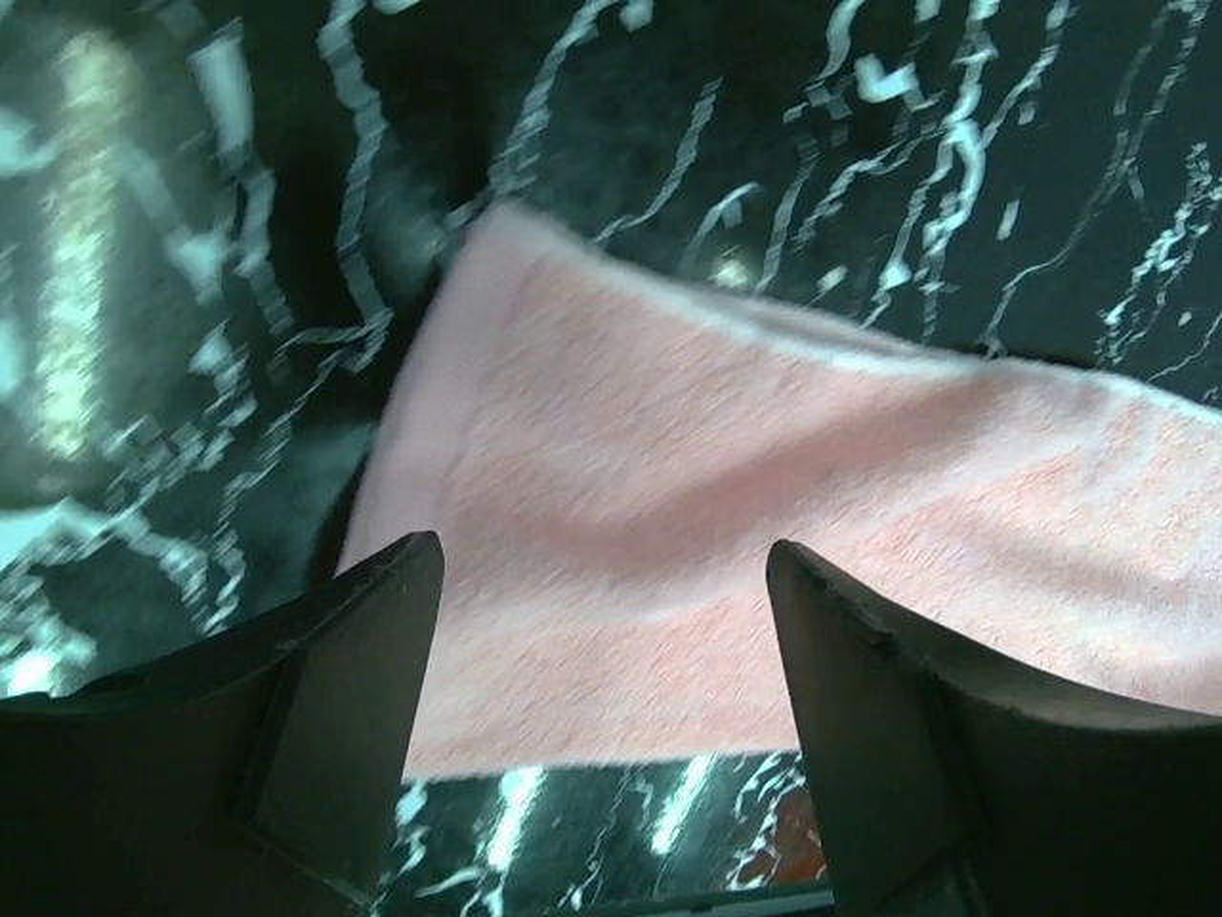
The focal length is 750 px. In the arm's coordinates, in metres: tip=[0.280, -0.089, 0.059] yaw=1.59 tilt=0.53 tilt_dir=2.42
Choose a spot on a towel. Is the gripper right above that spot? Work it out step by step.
Towel: at (608, 430)
Where the gripper would land: (534, 456)
Error right in the picture ≈ 0.020 m
Error up in the picture ≈ 0.005 m
Picture right, in the arm's axes = (cos(yaw), sin(yaw)) = (cos(1.59), sin(1.59)) = (-0.019, 1.000)
Picture up, in the arm's axes = (-sin(yaw), cos(yaw)) = (-1.000, -0.019)
Move = error right * picture right + error up * picture up = 0.020 * (-0.019, 1.000) + 0.005 * (-1.000, -0.019) = (-0.005, 0.020) m
Target = tip + move = (0.280, -0.089) + (-0.005, 0.020) = (0.275, -0.069) m
Distance to move = sqrt((-0.005)^2 + 0.020^2) = 0.021 m
Lined up (within 0.02 m)? 0.021 >= 0.02, so no
